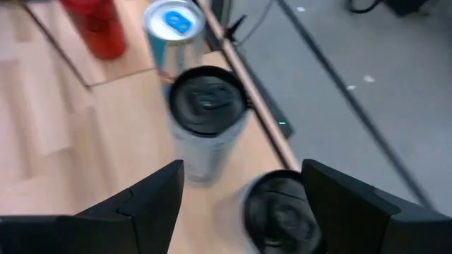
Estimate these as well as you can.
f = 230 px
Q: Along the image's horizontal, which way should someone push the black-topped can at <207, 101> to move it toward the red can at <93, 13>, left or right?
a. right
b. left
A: b. left
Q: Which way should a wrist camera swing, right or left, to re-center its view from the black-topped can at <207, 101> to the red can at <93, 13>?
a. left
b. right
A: a. left
